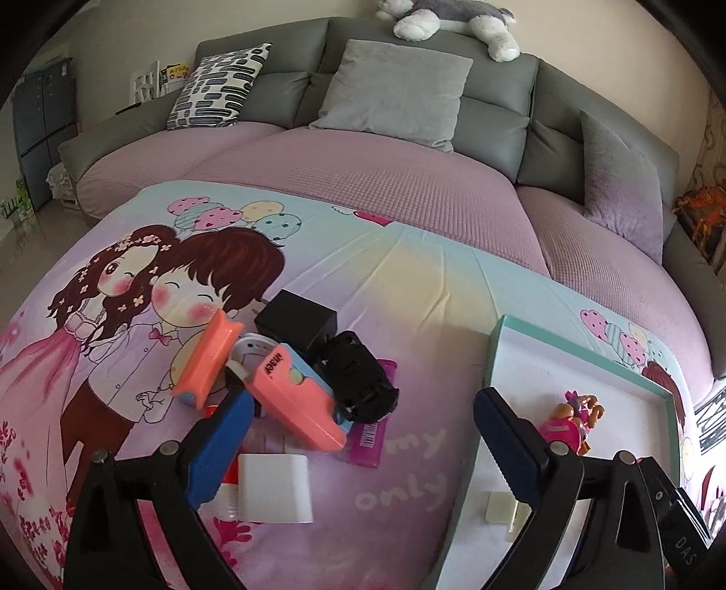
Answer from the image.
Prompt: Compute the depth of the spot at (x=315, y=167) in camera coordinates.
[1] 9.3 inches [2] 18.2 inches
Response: [2] 18.2 inches

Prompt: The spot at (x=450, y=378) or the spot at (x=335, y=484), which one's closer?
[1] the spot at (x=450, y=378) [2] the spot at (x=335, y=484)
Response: [2] the spot at (x=335, y=484)

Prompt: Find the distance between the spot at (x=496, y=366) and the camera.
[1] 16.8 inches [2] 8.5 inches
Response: [2] 8.5 inches

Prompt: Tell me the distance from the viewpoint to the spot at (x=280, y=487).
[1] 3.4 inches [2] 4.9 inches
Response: [2] 4.9 inches

